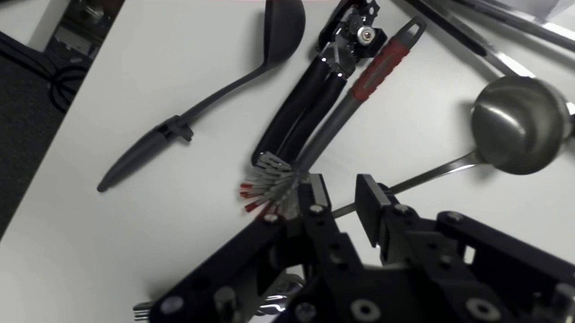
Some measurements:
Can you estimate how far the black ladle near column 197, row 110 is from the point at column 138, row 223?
Approximately 15.8 cm
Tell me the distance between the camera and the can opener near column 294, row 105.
Approximately 31.4 cm
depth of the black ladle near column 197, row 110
Approximately 34.1 cm
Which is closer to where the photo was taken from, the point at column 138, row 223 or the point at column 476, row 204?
The point at column 476, row 204
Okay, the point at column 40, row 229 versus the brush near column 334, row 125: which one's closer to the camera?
The brush near column 334, row 125
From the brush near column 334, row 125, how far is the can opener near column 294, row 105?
Approximately 4.9 cm
